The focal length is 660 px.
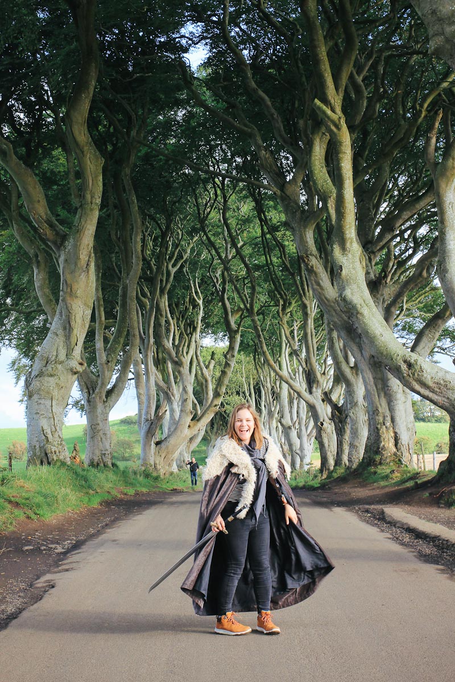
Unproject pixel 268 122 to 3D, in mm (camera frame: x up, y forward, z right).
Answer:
(5416, 16469, 1021)

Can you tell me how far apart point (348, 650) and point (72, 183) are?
12240mm

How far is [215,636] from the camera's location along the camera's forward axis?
15.3 feet

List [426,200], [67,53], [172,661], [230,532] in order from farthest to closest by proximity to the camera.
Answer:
[426,200] → [67,53] → [230,532] → [172,661]

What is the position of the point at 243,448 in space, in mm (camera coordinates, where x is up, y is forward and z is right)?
(-818, 5074, 119)

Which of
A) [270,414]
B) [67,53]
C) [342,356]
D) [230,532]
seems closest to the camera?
[230,532]

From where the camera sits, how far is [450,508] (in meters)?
10.3

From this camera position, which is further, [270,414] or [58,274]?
[270,414]

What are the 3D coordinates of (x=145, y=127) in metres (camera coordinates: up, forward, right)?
(5.41, 16.81, -2.06)

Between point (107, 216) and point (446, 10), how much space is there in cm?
1349

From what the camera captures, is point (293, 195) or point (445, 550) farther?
point (293, 195)

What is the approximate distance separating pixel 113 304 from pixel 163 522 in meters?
15.8

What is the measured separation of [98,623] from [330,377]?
28041 mm

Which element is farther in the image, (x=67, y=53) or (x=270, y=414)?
(x=270, y=414)

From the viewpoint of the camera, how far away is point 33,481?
11.2m

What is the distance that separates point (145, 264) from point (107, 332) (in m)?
3.09

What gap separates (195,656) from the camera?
4.23 meters

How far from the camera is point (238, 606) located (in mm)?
4910

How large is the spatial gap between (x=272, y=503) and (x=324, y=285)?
28.2 feet

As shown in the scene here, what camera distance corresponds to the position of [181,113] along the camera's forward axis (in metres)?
18.7

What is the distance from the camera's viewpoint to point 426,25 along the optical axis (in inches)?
317

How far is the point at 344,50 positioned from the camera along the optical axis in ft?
39.5

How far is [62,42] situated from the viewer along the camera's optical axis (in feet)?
44.1
